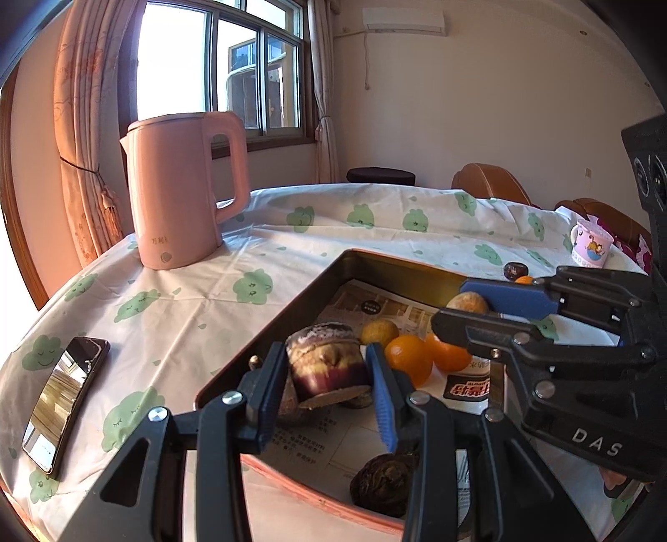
> need distance the purple-brown halved fruit near (327, 361) to point (484, 397)
I need it in m.
0.130
> From the camera's point of view, how much farther is point (236, 153) than the purple-brown halved fruit near (327, 361)? I need it in m.
0.216
> What's the spatial distance between point (512, 280) and point (121, 234)? I need it in m.
1.042
> Tell me which of point (484, 397) and point (510, 360) sits nearer to the lens.
point (510, 360)
